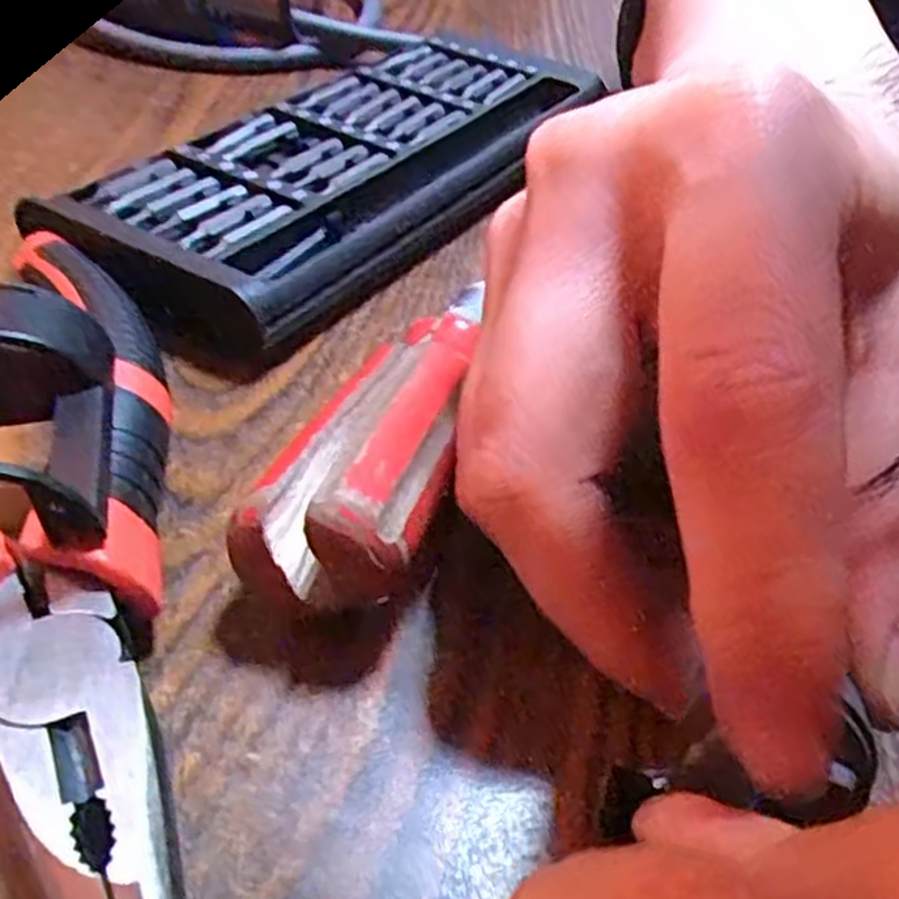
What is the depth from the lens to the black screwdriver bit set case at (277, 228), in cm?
22.9
